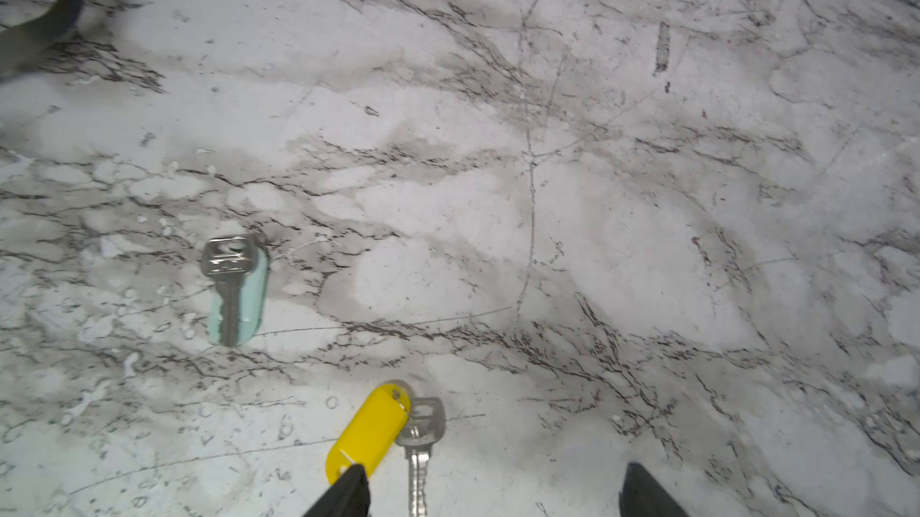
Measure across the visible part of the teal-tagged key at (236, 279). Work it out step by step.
Real size ~ 5.2 cm
Edges: (230, 236), (246, 342)
Size in pixels = sqrt((246 - 230)**2 + (342 - 236)**2) = 107 px
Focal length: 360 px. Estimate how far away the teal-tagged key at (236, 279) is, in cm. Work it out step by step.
Distance from the camera = focal length * real size / size in pixels = 360 * 5.2 / 107 = 17.5 cm
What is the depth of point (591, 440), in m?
0.188
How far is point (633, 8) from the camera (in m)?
0.261
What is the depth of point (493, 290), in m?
0.199
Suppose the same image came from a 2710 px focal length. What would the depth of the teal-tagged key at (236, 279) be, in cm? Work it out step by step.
Distance from the camera = focal length * real size / size in pixels = 2710 * 5.2 / 107 = 131.7 cm
